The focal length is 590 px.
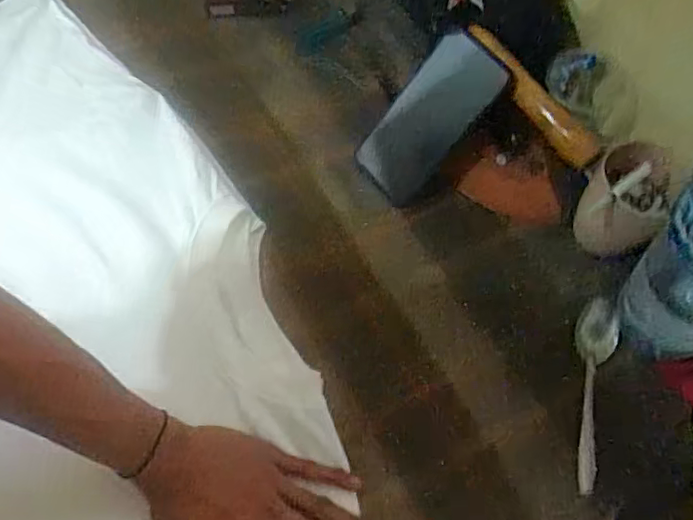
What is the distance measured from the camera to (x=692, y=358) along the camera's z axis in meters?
0.527

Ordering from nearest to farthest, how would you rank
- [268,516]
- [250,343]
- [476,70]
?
[268,516]
[250,343]
[476,70]

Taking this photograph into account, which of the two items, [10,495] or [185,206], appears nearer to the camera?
[10,495]

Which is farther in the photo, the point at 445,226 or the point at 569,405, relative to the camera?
the point at 445,226

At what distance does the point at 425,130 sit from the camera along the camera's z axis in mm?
607

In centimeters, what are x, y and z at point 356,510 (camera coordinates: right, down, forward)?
(0.8, 20.0, 47.4)

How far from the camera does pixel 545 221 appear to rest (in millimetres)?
586

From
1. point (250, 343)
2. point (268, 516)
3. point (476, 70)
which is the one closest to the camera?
point (268, 516)

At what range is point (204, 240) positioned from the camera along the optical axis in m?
0.558

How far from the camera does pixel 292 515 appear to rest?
0.458 metres

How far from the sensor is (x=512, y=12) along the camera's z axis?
541 millimetres

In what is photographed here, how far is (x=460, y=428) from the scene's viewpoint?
0.525 m

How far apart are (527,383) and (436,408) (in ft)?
0.280

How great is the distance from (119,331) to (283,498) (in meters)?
0.206

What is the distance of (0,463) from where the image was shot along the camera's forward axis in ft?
1.525

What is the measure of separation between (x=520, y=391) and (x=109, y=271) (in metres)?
0.394

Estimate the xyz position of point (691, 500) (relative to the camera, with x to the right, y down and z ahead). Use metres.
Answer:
(0.283, 0.197, 0.486)

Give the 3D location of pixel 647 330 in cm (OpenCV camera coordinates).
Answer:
(27.2, 6.4, 53.6)

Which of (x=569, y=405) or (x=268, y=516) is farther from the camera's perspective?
(x=569, y=405)

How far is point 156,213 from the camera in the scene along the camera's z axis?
0.572 m

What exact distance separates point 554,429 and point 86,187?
49.7 cm

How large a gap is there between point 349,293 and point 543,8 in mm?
317

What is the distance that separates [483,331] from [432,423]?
100 mm
